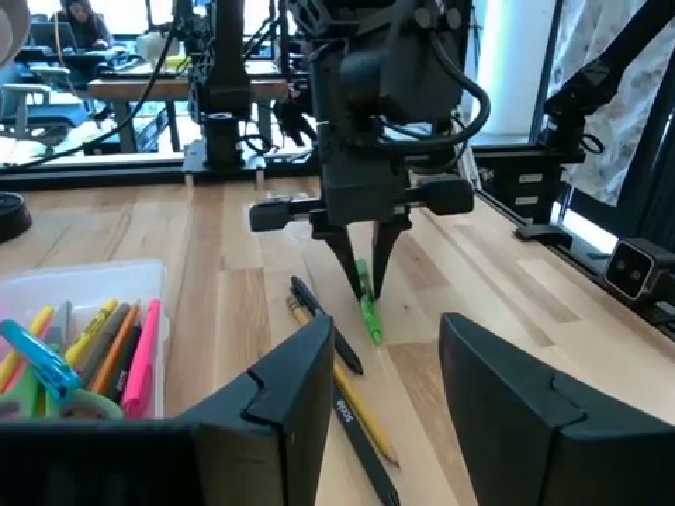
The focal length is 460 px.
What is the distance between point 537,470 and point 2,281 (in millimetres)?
428

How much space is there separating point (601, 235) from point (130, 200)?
2.578 metres

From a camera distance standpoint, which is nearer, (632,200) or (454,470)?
(454,470)

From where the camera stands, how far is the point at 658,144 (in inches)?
82.81

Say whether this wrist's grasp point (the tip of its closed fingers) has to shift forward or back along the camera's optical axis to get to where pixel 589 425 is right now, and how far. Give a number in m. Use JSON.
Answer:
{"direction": "back", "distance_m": 0.053}

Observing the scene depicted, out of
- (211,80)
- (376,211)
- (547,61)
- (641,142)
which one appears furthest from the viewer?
(547,61)

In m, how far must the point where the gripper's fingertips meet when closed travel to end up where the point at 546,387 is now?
0.046

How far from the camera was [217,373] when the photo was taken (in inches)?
13.10

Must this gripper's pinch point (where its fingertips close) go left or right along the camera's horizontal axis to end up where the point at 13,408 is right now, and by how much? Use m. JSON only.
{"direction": "left", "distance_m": 0.202}

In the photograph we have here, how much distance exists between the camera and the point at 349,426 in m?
0.285

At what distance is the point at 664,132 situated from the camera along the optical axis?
207.3cm

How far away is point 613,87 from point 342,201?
0.678m

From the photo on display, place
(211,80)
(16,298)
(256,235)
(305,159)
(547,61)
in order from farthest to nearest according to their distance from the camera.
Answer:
(547,61) > (305,159) > (211,80) > (256,235) > (16,298)

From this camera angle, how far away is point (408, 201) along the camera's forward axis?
394 millimetres

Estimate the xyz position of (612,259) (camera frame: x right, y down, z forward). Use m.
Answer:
(0.260, 0.006, 0.423)

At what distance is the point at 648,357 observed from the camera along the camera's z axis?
348 millimetres

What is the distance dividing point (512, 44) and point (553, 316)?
11.089 ft

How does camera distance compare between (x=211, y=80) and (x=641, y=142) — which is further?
(x=641, y=142)

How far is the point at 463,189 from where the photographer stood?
1.261ft

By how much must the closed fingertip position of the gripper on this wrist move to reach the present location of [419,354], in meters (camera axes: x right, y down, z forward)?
(0.052, 0.059, 0.244)

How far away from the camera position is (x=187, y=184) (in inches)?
27.90

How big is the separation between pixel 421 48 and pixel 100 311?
1.051 ft

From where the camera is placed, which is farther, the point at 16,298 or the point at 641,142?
the point at 641,142

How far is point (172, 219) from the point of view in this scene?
585 millimetres

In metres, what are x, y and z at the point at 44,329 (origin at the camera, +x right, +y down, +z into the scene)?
(-0.229, 0.060, 0.358)

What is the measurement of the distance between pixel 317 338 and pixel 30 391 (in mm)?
270

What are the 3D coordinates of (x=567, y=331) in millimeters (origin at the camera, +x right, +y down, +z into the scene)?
(195, 66, 380)
